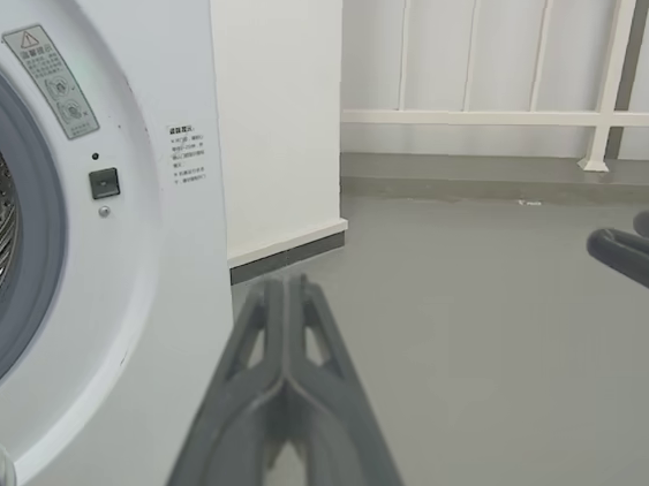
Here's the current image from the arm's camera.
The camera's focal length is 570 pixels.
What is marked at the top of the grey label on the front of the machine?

A red warning triangle is printed at the top of the label.

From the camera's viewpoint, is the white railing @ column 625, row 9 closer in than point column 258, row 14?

no

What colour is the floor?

The floor is grey.

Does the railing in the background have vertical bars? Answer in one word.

Yes

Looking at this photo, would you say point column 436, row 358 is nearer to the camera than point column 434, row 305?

yes

